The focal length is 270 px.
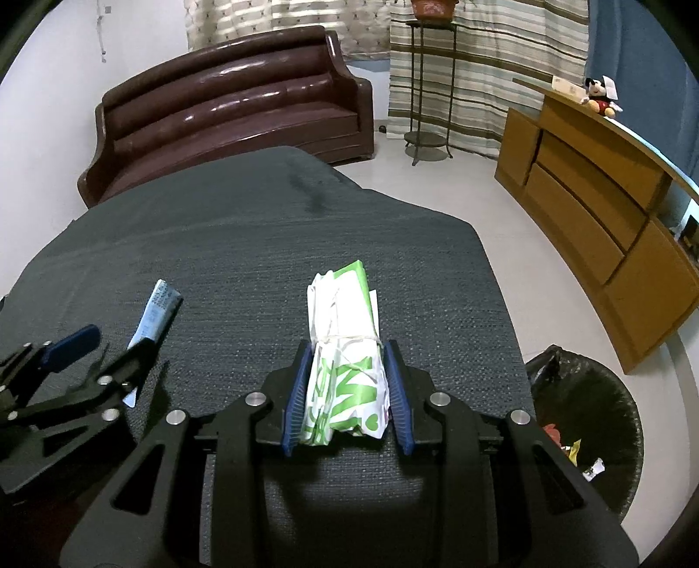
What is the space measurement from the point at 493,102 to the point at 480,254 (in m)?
1.727

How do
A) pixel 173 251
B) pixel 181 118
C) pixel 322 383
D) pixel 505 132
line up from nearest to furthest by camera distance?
pixel 322 383 < pixel 173 251 < pixel 505 132 < pixel 181 118

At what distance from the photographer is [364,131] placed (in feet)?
4.484

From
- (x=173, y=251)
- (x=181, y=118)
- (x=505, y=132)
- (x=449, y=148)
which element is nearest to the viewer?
(x=173, y=251)

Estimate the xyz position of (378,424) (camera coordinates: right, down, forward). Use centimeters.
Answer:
(1.0, 5.3, 9.1)

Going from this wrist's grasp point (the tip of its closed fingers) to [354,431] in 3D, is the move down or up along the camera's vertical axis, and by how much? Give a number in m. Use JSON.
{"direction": "down", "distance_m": 0.020}

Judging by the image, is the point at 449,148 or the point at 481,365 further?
the point at 449,148

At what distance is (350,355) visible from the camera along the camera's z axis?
10.7cm

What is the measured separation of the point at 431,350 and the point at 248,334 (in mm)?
97

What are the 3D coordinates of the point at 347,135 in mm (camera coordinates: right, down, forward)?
(-19, -828, 1358)

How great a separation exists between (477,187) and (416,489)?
1.504m

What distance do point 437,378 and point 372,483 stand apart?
0.057 metres

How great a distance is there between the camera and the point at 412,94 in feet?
4.642

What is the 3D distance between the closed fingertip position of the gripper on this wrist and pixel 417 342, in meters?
0.033

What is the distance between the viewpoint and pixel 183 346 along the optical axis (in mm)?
133

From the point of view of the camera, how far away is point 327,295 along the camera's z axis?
0.418 feet

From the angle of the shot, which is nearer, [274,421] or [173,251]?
[274,421]

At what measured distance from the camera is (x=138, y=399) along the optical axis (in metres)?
0.109

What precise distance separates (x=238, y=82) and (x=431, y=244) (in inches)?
73.74

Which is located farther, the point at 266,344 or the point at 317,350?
the point at 266,344

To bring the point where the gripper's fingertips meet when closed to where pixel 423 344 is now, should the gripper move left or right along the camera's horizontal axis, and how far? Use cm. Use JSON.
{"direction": "right", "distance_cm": 3.5}

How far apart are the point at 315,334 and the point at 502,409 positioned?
9.5cm

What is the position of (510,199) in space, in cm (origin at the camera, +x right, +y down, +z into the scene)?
(85.3, -45.0, 121.4)

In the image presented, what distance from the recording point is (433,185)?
4.281 ft

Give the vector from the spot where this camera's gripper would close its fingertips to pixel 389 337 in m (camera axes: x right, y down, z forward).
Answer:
(0.018, -0.009, 0.005)

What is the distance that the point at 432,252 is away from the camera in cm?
17.4

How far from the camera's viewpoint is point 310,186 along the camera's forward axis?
28.2 cm
